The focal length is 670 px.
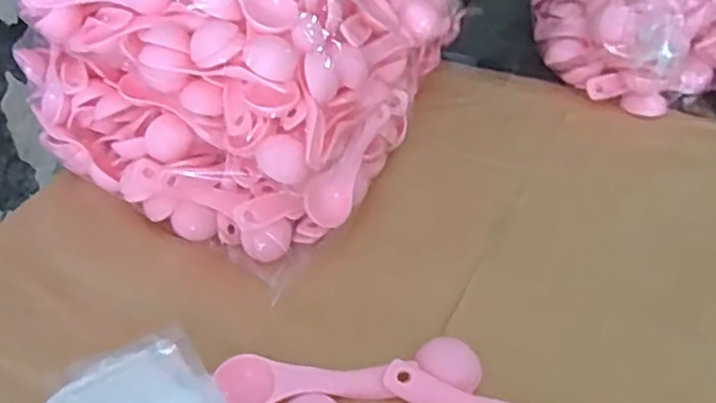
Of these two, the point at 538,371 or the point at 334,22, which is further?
the point at 334,22

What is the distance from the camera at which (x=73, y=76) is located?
0.499m

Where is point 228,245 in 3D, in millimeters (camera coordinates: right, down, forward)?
(-91, 31, 463)

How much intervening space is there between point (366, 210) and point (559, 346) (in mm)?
153

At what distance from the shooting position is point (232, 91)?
43.7 centimetres

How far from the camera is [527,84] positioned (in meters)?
0.643

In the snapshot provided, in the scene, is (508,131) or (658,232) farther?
(508,131)

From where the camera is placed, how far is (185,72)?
0.444 meters

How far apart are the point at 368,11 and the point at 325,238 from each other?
0.180 m

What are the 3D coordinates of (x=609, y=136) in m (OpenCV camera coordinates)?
(0.203, -0.054, 0.577)

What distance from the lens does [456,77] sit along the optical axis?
644 millimetres

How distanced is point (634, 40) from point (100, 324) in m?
0.463

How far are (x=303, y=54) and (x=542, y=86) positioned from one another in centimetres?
28.9

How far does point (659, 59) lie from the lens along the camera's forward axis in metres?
0.567

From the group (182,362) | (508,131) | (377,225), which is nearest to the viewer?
(182,362)

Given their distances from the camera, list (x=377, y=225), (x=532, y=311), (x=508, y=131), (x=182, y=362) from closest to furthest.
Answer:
(x=182, y=362), (x=532, y=311), (x=377, y=225), (x=508, y=131)

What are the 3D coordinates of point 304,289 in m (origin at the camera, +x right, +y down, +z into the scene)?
(-0.035, 0.056, 0.431)

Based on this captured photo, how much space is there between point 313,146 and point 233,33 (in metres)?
0.092

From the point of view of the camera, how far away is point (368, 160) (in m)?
0.495

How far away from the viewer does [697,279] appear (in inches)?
17.42

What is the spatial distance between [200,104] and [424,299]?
196mm

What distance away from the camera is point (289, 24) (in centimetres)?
43.4
